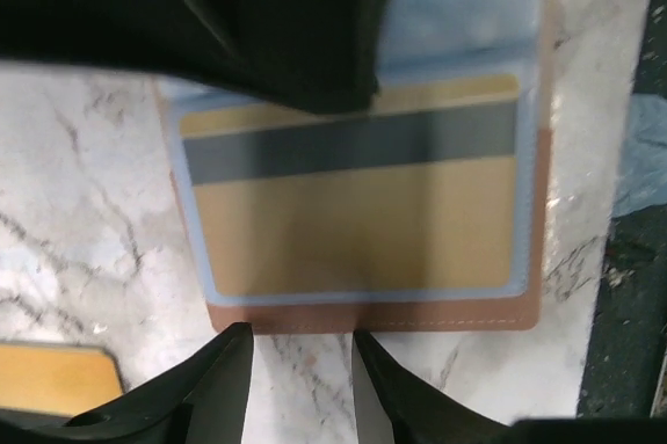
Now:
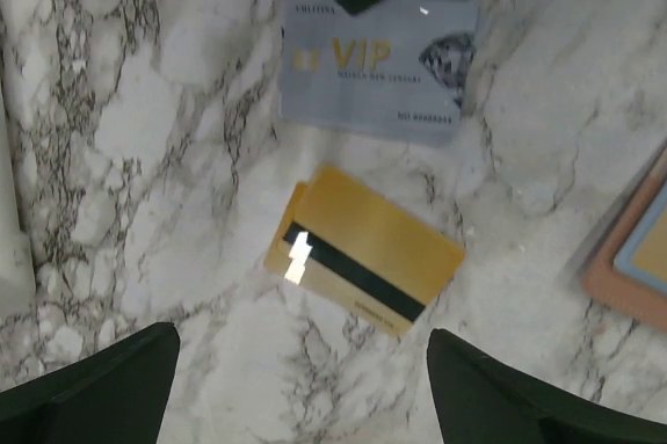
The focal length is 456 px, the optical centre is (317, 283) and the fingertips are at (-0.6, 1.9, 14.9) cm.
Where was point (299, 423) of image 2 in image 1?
out of view
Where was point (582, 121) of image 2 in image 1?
[69, 148]
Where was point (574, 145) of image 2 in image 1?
[89, 180]
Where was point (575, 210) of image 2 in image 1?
[157, 247]
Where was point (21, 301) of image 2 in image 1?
out of view
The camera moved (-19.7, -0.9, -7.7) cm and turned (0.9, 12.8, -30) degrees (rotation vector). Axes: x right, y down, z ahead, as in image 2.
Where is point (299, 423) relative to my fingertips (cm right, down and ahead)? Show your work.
Match in image 1: out of view, so can't triangulate
Depth ≈ 28.9 cm
Right of the camera = (x - centre x) * depth / focal length = (299 - 317) * 28.9 / 456 = -1.1 cm
Down from the camera = (y - centre y) * depth / focal length = (423 - 283) * 28.9 / 456 = 8.9 cm
Offset = (right, down, depth) - fingertips = (-1.1, 8.9, 28.9) - (-0.6, 1.9, 14.9) = (-0.5, 7.0, 14.0) cm
If I closed now, would that point be between the fingertips? no
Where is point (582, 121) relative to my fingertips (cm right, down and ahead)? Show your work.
Match in image 1: (69, 148)
Lens distortion: small
Corrected for the turn = (69, 148) rotated by (-0.9, -12.8, 30) degrees = (45, -11)
Parallax in x = 45 - 582 = -537 px
Pixels from centre = 45 - 317 = -272 px
Depth = (focal length * move right - pixels from centre * move ahead) / parallax = (456 * (-19.7) - (-272) * (-7.7)) / (-537) = (-8983.2 - 2094.4) / (-537) = -11077.6 / (-537) = 20.6 cm
Right of the camera ≈ 12.1 cm
Down from the camera ≈ -7.5 cm
Offset = (right, down, depth) - fingertips = (12.1, -7.5, 20.6) - (-0.6, 1.9, 14.9) = (12.7, -9.4, 5.7) cm
If I closed now, would that point be between the fingertips? no
